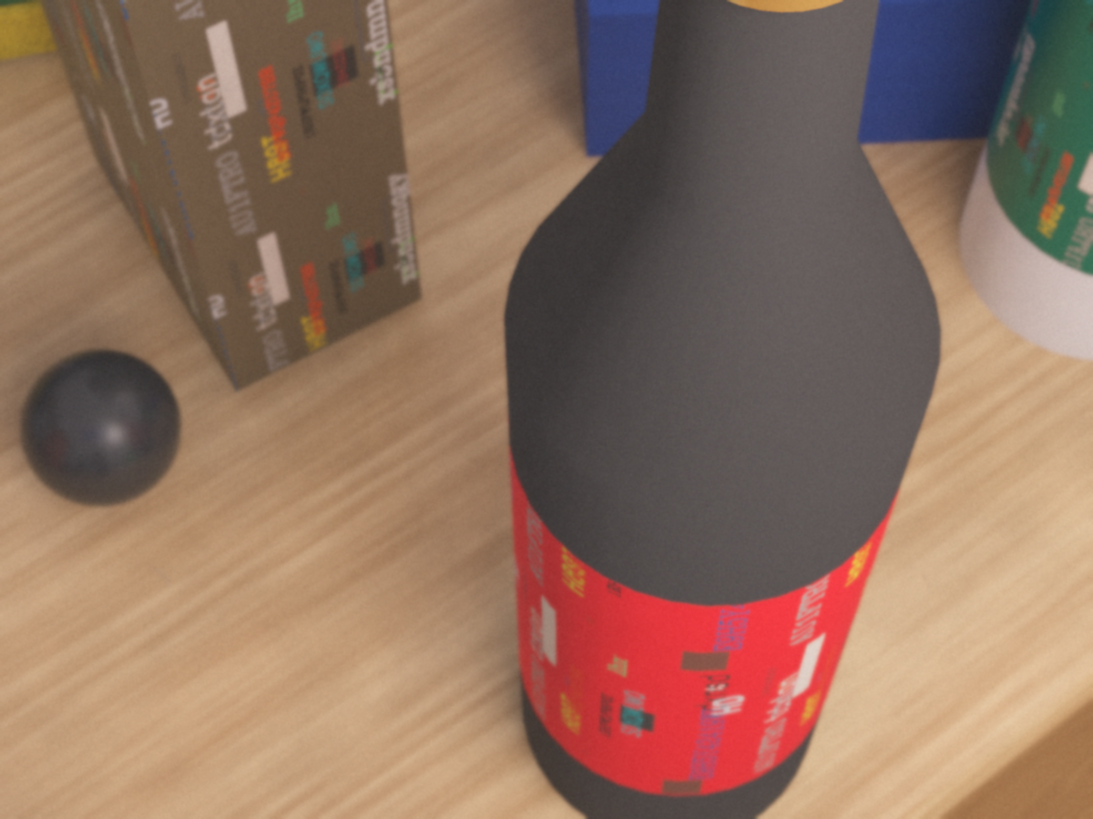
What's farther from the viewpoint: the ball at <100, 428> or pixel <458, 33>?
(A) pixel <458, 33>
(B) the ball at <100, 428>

(A)

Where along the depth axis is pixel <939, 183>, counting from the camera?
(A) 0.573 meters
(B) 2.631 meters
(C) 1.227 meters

(A)

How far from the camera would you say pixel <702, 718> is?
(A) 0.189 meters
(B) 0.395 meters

(B)

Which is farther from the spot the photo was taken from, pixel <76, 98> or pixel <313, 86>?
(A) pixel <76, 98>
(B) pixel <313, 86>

(A)

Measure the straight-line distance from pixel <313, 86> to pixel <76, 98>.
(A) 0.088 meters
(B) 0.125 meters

(B)

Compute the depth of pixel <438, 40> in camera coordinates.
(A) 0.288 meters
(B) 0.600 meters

(B)

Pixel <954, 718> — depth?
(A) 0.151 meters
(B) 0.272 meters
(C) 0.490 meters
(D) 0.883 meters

(C)

